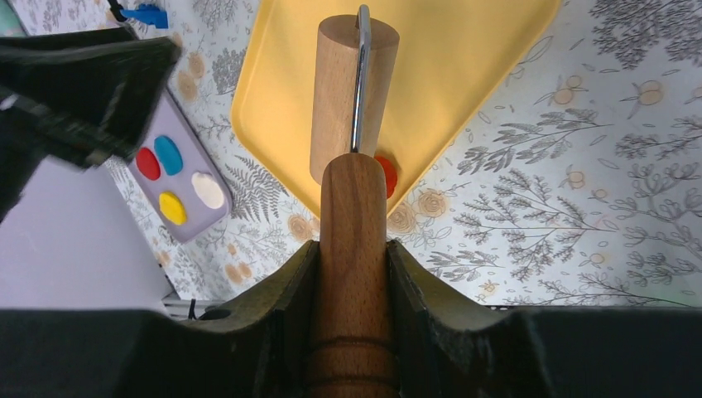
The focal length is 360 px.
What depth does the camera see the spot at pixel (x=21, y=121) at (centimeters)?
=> 19.2 centimeters.
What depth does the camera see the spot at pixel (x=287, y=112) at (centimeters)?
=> 38.8 centimeters.
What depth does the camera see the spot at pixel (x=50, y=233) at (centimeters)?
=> 70.6 centimeters.
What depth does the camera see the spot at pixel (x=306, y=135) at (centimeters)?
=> 38.6 centimeters.
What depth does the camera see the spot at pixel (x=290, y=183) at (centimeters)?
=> 42.3 centimeters.
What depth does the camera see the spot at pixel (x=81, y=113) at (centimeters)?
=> 20.0 centimeters.
